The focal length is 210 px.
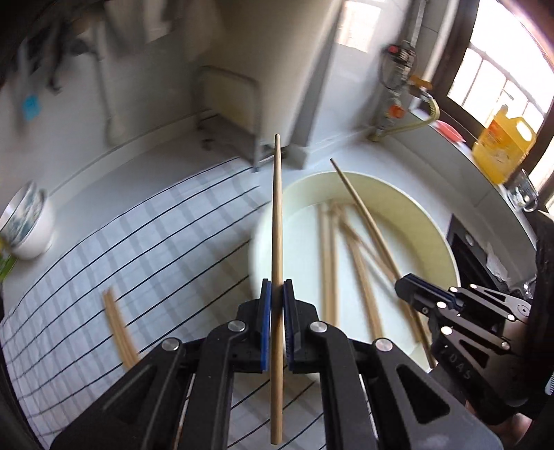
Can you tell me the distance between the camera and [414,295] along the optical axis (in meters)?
0.131

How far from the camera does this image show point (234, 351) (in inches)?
2.66

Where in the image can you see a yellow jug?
(502, 142)

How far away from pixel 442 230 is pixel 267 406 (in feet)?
1.586

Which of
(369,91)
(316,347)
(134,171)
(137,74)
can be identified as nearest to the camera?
(316,347)

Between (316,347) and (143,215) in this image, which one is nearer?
(316,347)

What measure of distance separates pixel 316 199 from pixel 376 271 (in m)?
0.138

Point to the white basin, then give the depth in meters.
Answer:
[440, 239], 0.254 meters

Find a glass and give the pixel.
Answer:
[523,194]

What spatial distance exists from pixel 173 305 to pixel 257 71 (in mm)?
347

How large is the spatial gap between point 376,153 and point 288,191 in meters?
0.382

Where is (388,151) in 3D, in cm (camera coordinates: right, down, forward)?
(31.9, -23.1, 51.4)

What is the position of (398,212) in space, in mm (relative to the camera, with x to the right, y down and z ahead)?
(201, -33, 308)

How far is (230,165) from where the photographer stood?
336mm

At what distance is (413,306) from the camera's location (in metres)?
0.128

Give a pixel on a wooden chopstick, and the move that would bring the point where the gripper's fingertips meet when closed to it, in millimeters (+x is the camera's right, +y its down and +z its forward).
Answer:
(277, 242), offset (1, -28, 7)

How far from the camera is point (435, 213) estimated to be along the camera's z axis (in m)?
0.405

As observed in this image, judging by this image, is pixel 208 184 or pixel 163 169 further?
pixel 163 169

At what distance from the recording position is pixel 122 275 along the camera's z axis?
0.236 meters

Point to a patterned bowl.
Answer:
[28, 225]

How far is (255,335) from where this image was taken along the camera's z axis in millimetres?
76

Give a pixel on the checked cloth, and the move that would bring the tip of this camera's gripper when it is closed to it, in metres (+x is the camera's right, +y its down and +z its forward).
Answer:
[121,263], offset (-0.223, 0.010, 0.114)

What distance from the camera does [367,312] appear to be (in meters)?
0.233
